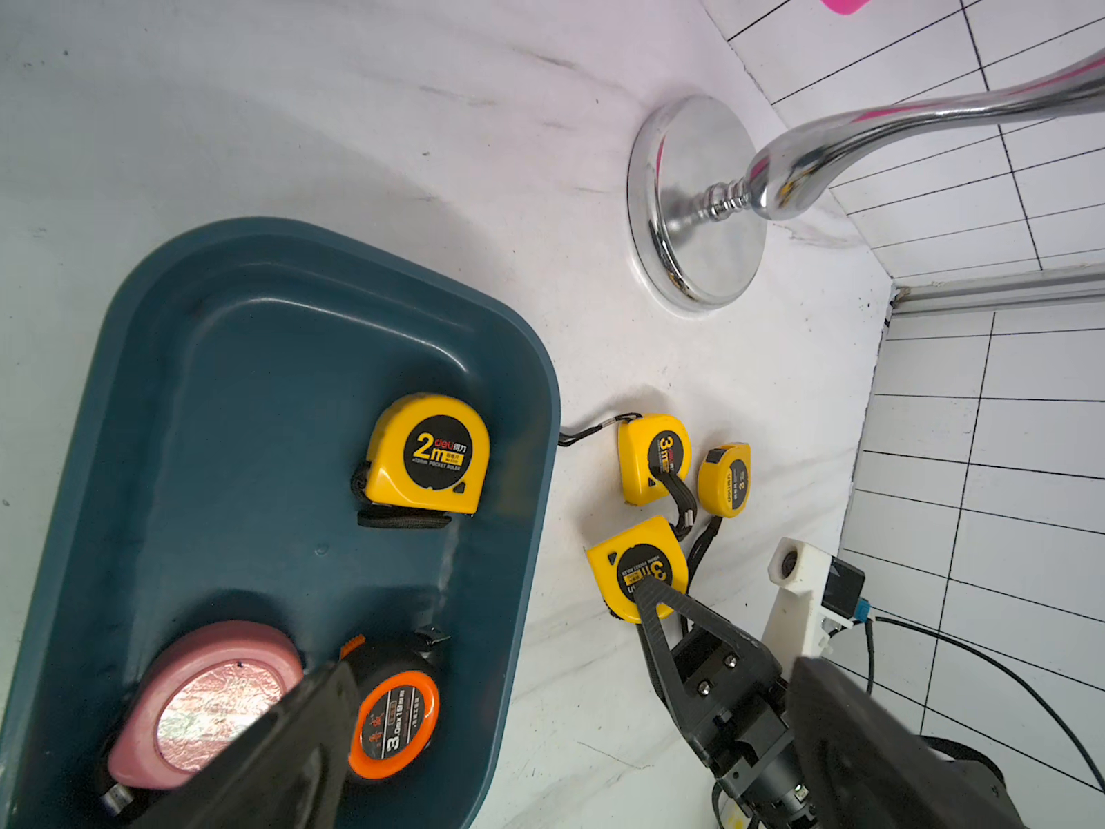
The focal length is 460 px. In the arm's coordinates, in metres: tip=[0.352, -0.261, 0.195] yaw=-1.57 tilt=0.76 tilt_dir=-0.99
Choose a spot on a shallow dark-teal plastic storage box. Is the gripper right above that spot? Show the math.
Shallow dark-teal plastic storage box: at (333, 241)
Spot straight below the gripper: (337, 501)
Gap right in the image ≈ -0.013 m
Gap up in the image ≈ 0.102 m
Image right, in the arm's axes = (cos(yaw), sin(yaw)) = (cos(-1.57), sin(-1.57)) = (0.001, -1.000)
Image up, in the arm's axes = (-sin(yaw), cos(yaw)) = (1.000, 0.001)
Move = gap right × image right + gap up × image up = -0.013 × (0.001, -1.000) + 0.102 × (1.000, 0.001) = (0.102, 0.013) m
New position = tip + move = (0.352, -0.261) + (0.102, 0.013) = (0.454, -0.248) m
Length of the move = √(0.102² + 0.013²) = 0.103 m
Lined up (within 0.02 m)? 0.103 ≥ 0.02, so no
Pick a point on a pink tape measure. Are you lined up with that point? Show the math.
Pink tape measure: at (199, 707)
Spot straight below the gripper: (337, 501)
Gap right in the image ≈ -0.058 m
Gap up in the image ≈ -0.064 m
Image right, in the arm's axes = (cos(yaw), sin(yaw)) = (cos(-1.57), sin(-1.57)) = (0.001, -1.000)
Image up, in the arm's axes = (-sin(yaw), cos(yaw)) = (1.000, 0.001)
Move = gap right × image right + gap up × image up = -0.058 × (0.001, -1.000) + (-0.064) × (1.000, 0.001) = (-0.064, 0.058) m
New position = tip + move = (0.352, -0.261) + (-0.064, 0.058) = (0.288, -0.203) m
Length of the move = √((-0.064)² + 0.058²) = 0.086 m
Lined up (within 0.02 m)? 0.086 ≥ 0.02, so no
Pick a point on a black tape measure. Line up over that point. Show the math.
Black tape measure: at (394, 717)
Spot straight below the gripper: (337, 501)
Gap right in the image ≈ 0.012 m
Gap up in the image ≈ -0.090 m
Image right, in the arm's axes = (cos(yaw), sin(yaw)) = (cos(-1.57), sin(-1.57)) = (0.001, -1.000)
Image up, in the arm's axes = (-sin(yaw), cos(yaw)) = (1.000, 0.001)
Move = gap right × image right + gap up × image up = 0.012 × (0.001, -1.000) + (-0.090) × (1.000, 0.001) = (-0.090, -0.012) m
New position = tip + move = (0.352, -0.261) + (-0.090, -0.012) = (0.262, -0.273) m
Length of the move = √((-0.090)² + (-0.012)²) = 0.091 m
Lined up already (within 0.02 m)? 0.091 ≥ 0.02, so no
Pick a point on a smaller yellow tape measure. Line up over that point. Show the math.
Smaller yellow tape measure: at (728, 479)
Spot straight below the gripper: (337, 501)
Gap right in the image ≈ 0.290 m
Gap up in the image ≈ -0.022 m, after correcting for the viewing angle (in raw pixels, the point is above the landing spot)
Image right, in the arm's axes = (cos(yaw), sin(yaw)) = (cos(-1.57), sin(-1.57)) = (0.001, -1.000)
Image up, in the arm's axes = (-sin(yaw), cos(yaw)) = (1.000, 0.001)
Move = gap right × image right + gap up × image up = 0.290 × (0.001, -1.000) + (-0.022) × (1.000, 0.001) = (-0.022, -0.290) m
New position = tip + move = (0.352, -0.261) + (-0.022, -0.290) = (0.330, -0.551) m
Length of the move = √((-0.022)² + (-0.290)²) = 0.291 m
Lined up already (within 0.02 m)? 0.291 ≥ 0.02, so no
